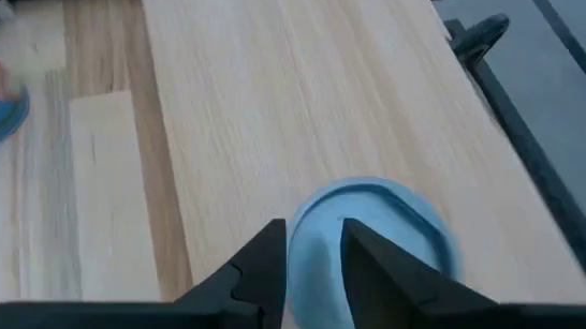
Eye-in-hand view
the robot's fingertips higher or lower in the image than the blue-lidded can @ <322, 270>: Higher
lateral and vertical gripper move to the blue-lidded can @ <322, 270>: Right 5mm / down 25mm
